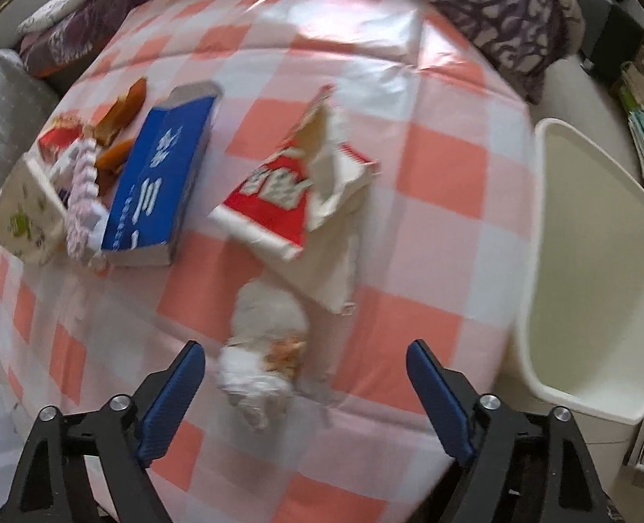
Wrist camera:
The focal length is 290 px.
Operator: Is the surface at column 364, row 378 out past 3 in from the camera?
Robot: yep
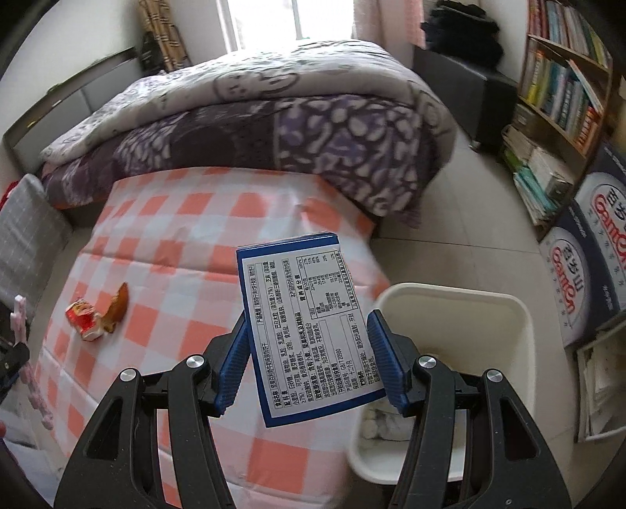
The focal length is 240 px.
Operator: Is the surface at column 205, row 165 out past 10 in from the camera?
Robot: yep
